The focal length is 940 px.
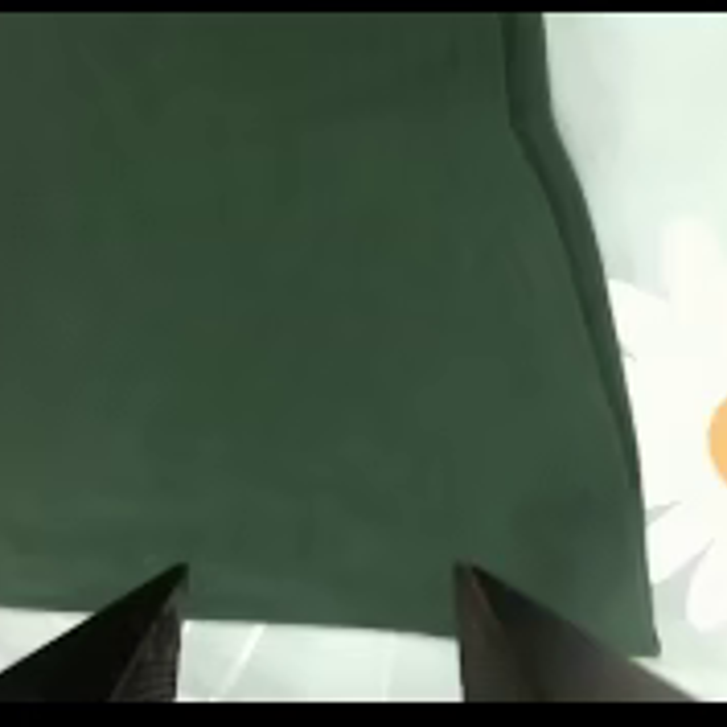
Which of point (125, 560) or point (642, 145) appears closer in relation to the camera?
point (642, 145)

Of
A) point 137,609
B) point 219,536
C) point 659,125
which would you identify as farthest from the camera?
point 219,536

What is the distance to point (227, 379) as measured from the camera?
29.9 centimetres

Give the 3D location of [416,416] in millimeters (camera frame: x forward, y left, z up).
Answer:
(278, -16, -16)

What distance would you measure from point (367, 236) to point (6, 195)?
0.407 feet

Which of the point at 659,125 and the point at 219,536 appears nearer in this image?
the point at 659,125

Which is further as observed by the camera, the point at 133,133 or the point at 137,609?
the point at 133,133

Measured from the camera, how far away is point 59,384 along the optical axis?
32.6 cm

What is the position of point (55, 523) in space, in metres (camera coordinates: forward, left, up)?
(0.357, 0.119, -0.062)

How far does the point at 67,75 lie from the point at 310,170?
0.080m

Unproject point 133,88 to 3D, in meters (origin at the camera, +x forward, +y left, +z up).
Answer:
(0.270, 0.066, 0.079)

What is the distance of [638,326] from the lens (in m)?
0.254

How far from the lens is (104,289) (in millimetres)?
302

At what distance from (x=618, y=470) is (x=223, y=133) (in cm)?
14.4

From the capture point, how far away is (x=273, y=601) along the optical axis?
0.331 metres

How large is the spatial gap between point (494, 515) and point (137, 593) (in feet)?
0.450

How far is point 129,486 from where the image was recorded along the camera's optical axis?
1.094 feet

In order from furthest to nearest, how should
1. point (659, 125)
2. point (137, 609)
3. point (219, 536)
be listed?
1. point (219, 536)
2. point (659, 125)
3. point (137, 609)

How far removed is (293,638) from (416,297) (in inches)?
5.66

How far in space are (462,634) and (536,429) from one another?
3.49 inches

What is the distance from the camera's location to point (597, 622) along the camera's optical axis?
0.284 meters

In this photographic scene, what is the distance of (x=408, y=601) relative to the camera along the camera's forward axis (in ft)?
1.010

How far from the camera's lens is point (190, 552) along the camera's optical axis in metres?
0.336
